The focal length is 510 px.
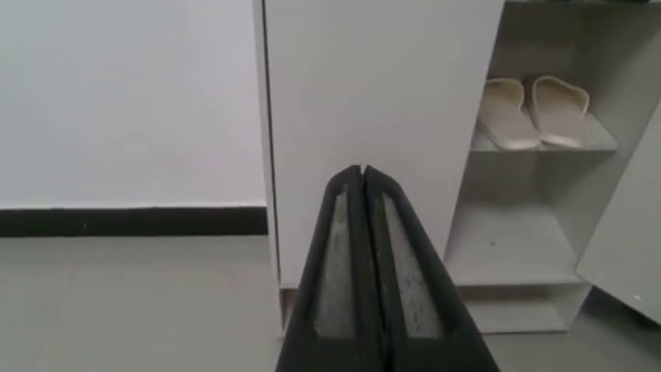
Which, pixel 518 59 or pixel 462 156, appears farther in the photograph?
pixel 518 59

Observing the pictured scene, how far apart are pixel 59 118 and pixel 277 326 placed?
1.510ft

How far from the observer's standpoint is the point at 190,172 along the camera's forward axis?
0.839 metres

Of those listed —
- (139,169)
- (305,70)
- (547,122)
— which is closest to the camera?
(305,70)

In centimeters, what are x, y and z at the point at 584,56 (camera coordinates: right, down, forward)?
(35.3, -18.0, 71.6)

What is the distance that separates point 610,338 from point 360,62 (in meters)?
0.624

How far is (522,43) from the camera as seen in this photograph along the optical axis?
73.5 centimetres

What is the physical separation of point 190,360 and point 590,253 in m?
0.580

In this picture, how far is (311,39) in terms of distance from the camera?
458mm

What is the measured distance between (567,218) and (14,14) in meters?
0.820

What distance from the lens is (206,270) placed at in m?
0.857

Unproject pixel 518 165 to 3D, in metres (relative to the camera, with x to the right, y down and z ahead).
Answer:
(0.315, -0.033, 0.860)

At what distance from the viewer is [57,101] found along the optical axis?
747 mm

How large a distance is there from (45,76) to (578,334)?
892 millimetres

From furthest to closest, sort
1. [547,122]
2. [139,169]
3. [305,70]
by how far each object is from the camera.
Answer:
[139,169] > [547,122] > [305,70]

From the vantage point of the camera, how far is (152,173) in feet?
2.745

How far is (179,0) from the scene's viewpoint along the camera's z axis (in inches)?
26.39

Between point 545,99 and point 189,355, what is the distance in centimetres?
61.9

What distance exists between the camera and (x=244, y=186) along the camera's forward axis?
865mm

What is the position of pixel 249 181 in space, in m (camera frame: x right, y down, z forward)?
(-0.138, -0.007, 0.859)

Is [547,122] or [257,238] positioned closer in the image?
[547,122]

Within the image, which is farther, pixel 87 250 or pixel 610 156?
pixel 87 250

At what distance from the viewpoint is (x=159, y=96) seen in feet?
2.470
